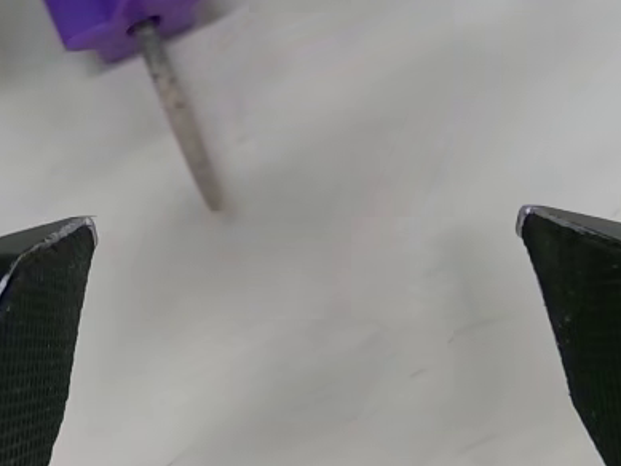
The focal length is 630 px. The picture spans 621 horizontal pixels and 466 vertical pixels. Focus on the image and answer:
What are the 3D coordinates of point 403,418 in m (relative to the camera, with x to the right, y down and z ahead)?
(0.020, 0.040, 0.142)

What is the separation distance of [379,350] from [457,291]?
22mm

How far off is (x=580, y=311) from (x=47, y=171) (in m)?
0.11

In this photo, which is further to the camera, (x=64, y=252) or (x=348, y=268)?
(x=348, y=268)

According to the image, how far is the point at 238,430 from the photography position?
0.449 feet

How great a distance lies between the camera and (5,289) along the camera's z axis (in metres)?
0.07

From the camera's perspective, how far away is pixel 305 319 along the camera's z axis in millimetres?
140

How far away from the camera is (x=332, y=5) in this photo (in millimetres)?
144

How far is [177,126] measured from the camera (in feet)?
0.45

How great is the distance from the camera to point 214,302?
137mm

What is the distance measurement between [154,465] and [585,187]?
0.376ft

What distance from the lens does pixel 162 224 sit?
0.445ft

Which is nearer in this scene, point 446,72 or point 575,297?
point 575,297

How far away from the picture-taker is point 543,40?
0.15 m

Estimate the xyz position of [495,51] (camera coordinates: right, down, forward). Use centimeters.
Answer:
(4.4, -4.3, 15.0)

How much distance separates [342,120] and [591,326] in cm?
7.4

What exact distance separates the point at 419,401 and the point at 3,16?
127 mm

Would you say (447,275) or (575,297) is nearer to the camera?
(575,297)

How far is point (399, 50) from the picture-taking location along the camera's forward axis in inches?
5.76

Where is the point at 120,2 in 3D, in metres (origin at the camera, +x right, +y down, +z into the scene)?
(-0.036, -0.044, 0.113)

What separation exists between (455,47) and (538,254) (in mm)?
66
